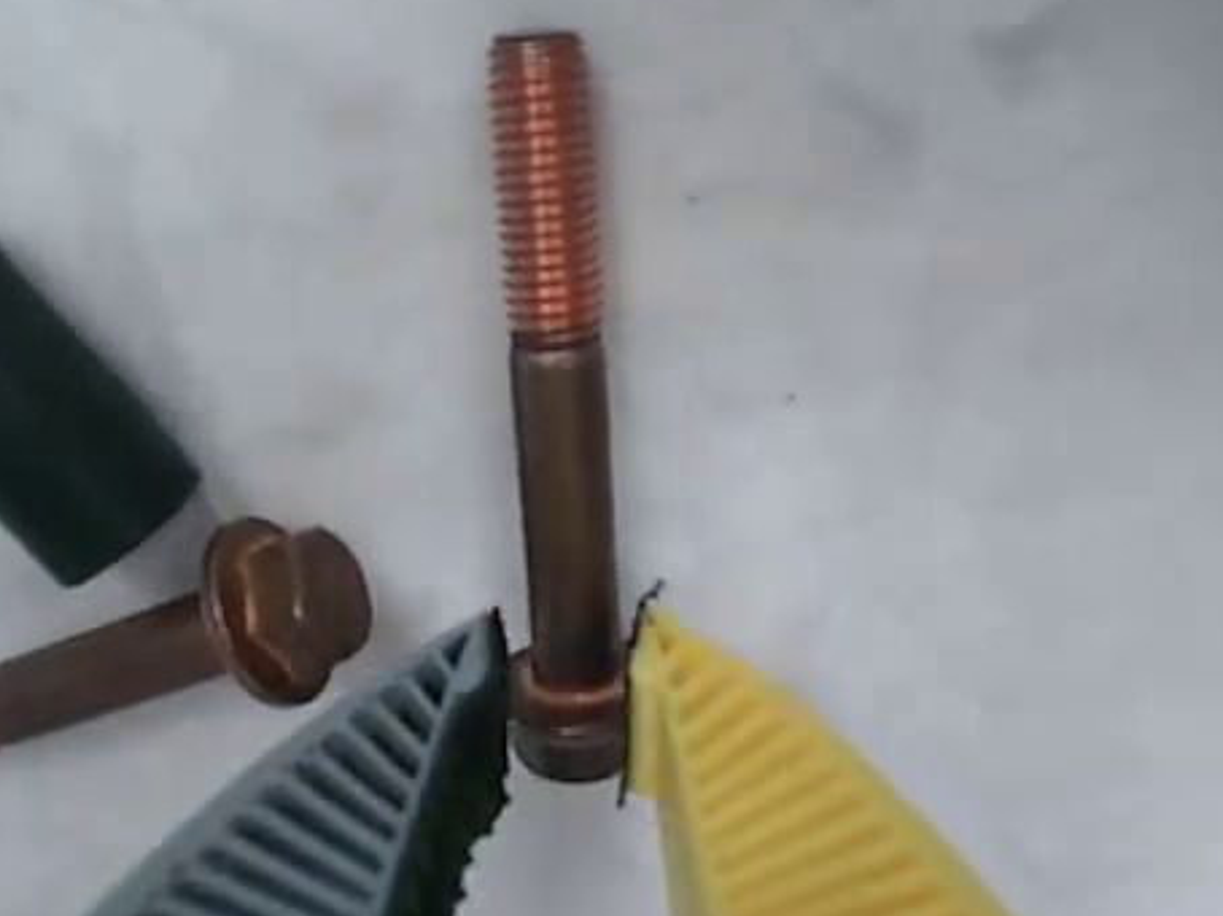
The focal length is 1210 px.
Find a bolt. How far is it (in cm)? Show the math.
Position in the image: (553, 348)
Edges: (544, 32), (572, 781)
Size in the image = √((572 − 544)² + (781 − 32)²) = 750 px
True size ≈ 7.5 cm
Distance = focal length × true size / size in the image = 1210 × 7.5 / 750 = 12.1 cm
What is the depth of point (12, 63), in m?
0.126
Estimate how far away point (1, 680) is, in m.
0.143
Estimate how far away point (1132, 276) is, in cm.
12.6
